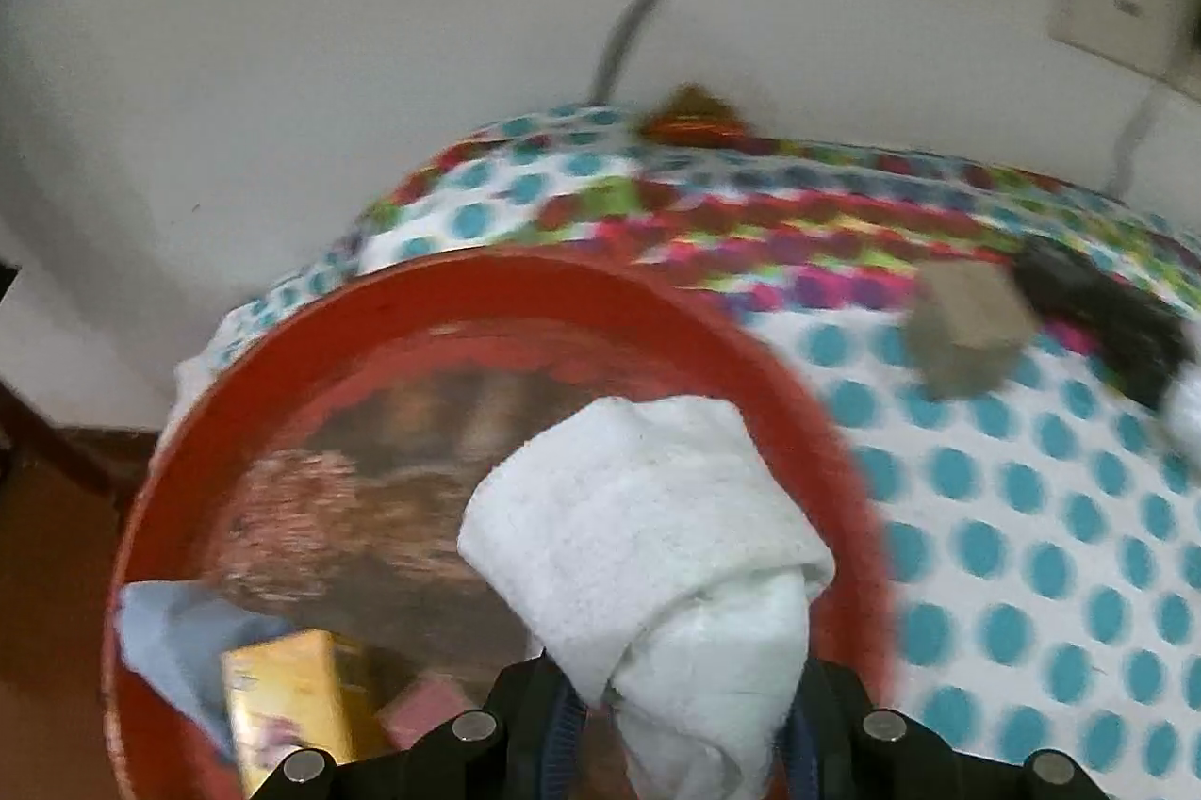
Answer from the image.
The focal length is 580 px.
Prompt: To pick up the small white cloth roll at (643, 541), how wide is it across? Round it.
Response: Probably around 2 inches.

Prompt: Between the small white cloth roll at (643, 541) and the yellow box at (297, 690), what's the distance? Round it.
Response: Just about 6 inches.

Prompt: How far does the camera sit from the brown cardboard box at (967, 328)? Round it.
Response: Approximately 8 inches.

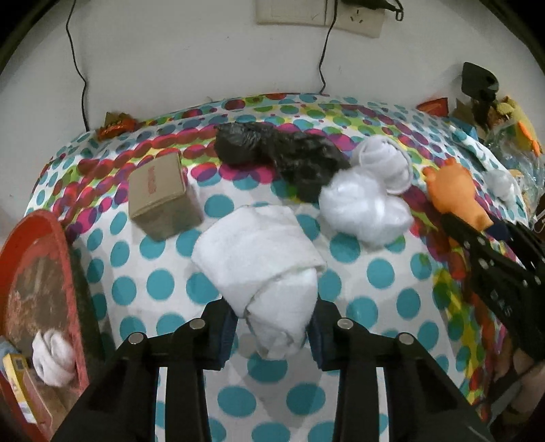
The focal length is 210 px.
Prompt: To pick up the white towel at (258, 257), how wide is it across? Round it.
Response: Probably around 2 inches.

Prompt: Between the white towel at (258, 257) and the small white cloth roll at (377, 154), what's the distance? Round it.
Response: Just about 5 inches.

Prompt: How far does the camera sit from the small white cloth roll at (377, 154)? Round it.
Response: Approximately 6 inches.

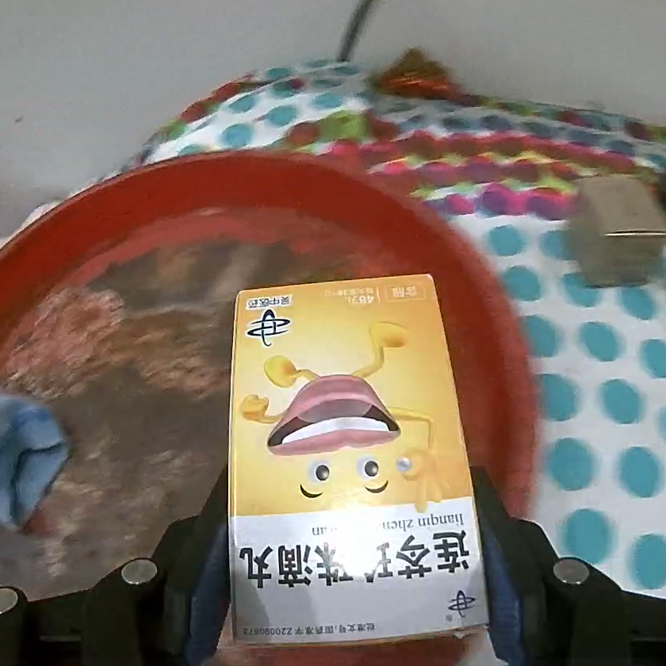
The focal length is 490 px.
Prompt: To pick up the cardboard box at (355, 539), how wide is it across? Round it.
Response: Probably around 2 inches.

Prompt: How far does the camera sit from the cardboard box at (355, 539)? Round it.
Response: Approximately 4 inches.

